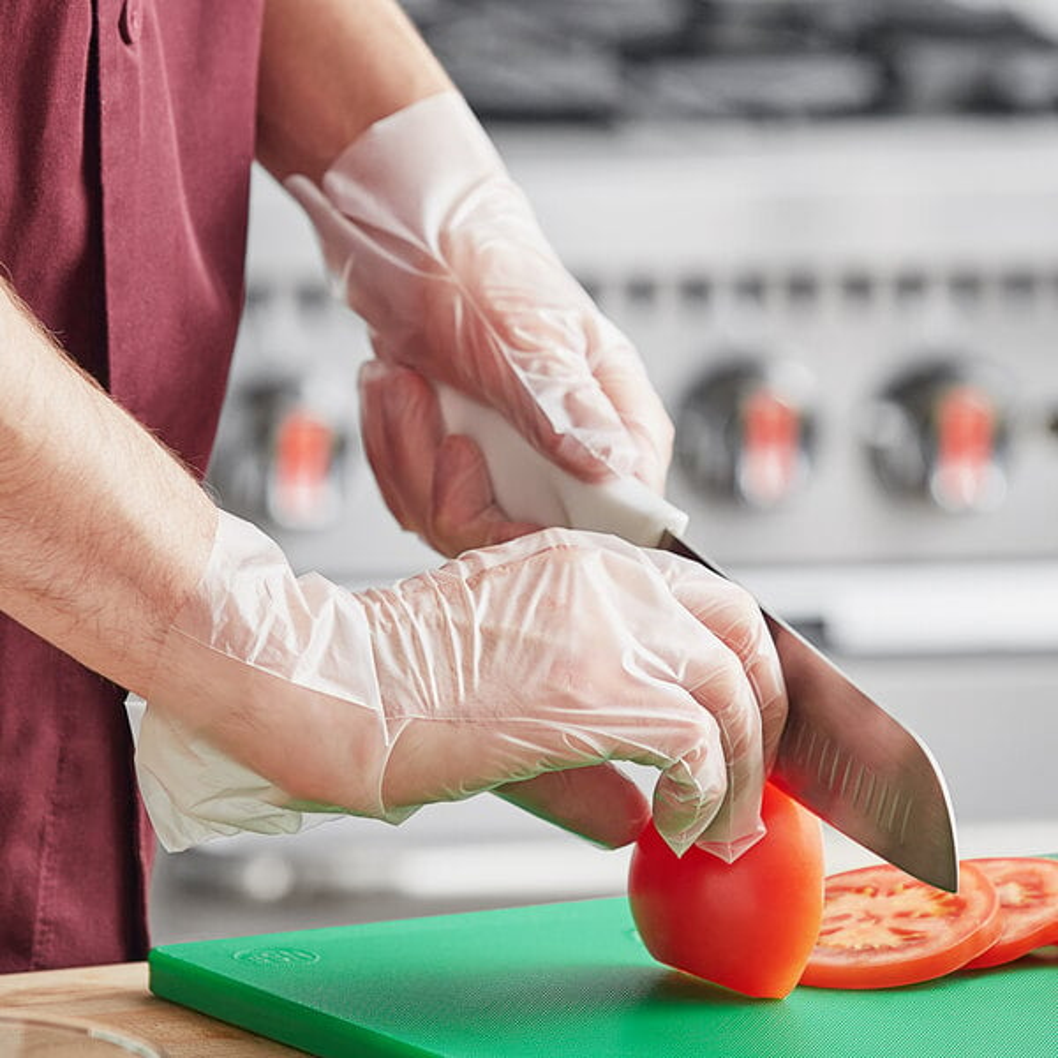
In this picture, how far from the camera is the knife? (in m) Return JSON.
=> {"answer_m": 1.13}
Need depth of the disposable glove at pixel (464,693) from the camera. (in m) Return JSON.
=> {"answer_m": 1.09}
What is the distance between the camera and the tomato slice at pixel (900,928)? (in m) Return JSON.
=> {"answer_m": 1.19}
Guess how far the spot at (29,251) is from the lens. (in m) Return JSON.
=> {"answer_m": 1.26}
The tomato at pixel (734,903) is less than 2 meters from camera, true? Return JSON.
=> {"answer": true}
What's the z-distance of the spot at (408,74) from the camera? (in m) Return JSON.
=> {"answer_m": 1.39}
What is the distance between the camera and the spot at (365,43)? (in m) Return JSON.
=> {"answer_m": 1.38}
